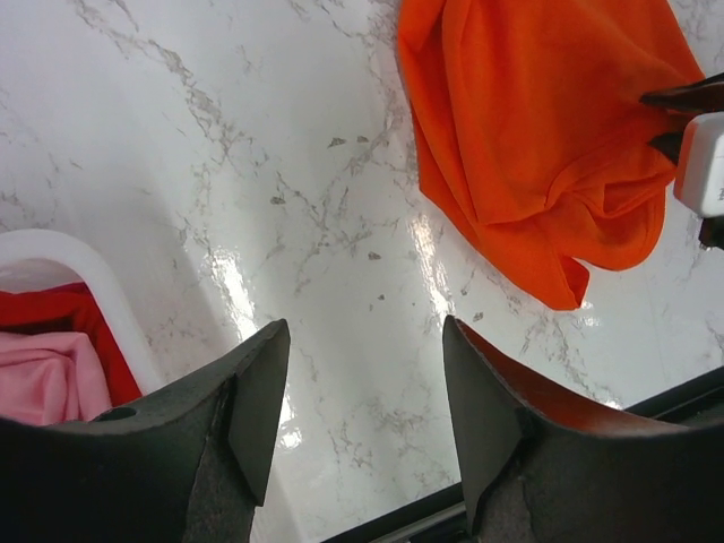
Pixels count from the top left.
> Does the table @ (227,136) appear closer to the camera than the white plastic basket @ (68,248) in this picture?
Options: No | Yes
No
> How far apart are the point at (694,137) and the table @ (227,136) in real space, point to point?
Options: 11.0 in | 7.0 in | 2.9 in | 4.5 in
11.0 in
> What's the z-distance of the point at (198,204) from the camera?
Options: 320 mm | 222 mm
320 mm
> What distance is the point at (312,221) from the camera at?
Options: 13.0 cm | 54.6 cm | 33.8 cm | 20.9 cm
33.8 cm
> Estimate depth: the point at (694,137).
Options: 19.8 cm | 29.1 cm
19.8 cm
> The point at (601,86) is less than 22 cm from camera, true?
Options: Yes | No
No
